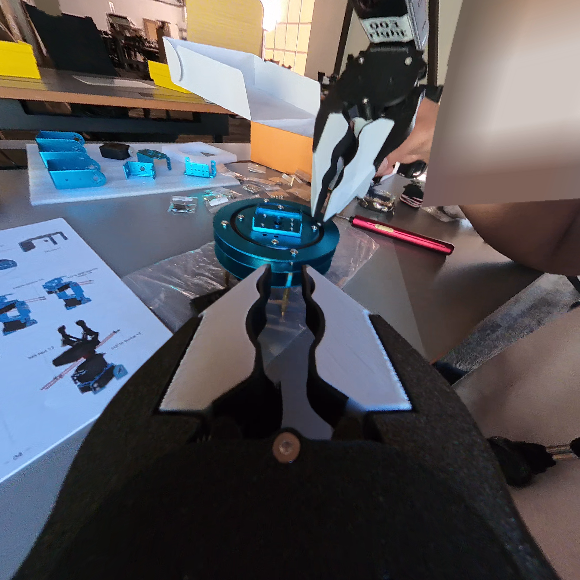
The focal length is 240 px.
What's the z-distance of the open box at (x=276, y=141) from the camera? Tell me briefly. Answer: 0.55 meters from the camera.
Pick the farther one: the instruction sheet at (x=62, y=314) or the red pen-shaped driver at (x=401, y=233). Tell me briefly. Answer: The farther one is the red pen-shaped driver.
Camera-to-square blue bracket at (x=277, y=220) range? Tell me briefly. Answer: It's about 0.24 meters away.
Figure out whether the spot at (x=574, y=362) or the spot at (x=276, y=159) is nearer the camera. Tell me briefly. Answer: The spot at (x=574, y=362), it seems.
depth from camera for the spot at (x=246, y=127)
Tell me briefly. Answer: Depth: 4.21 meters.
